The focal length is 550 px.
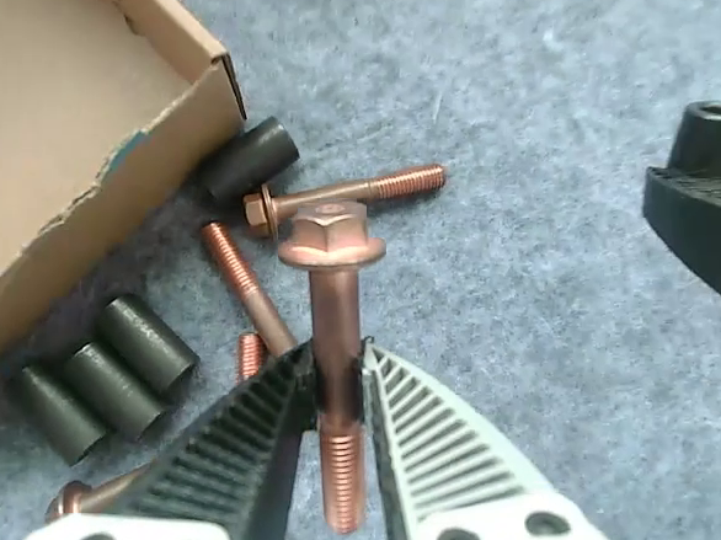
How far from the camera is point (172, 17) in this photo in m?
0.163

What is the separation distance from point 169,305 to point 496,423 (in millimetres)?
129

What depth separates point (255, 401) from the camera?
10.7 cm

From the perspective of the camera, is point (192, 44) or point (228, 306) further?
point (228, 306)

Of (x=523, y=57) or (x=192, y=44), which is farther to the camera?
(x=523, y=57)

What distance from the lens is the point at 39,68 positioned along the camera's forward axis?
0.207 m

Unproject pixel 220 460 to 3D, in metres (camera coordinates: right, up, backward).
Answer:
(-0.023, -0.032, -0.092)

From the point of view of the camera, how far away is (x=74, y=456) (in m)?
0.183

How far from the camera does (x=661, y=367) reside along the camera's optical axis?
0.699 feet

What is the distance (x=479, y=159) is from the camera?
0.217 metres

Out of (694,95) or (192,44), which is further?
(694,95)

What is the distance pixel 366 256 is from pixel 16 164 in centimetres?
15.9

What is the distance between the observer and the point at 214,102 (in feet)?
0.569

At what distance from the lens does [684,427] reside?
0.690 feet

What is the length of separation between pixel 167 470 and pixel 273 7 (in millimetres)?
184

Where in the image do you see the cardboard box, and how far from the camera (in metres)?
(75,143), 0.205 metres

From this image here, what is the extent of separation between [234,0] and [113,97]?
0.059 m

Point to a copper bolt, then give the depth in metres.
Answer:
(334, 338), 0.121 metres

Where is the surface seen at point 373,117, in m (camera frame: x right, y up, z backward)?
(0.005, 0.059, -0.215)
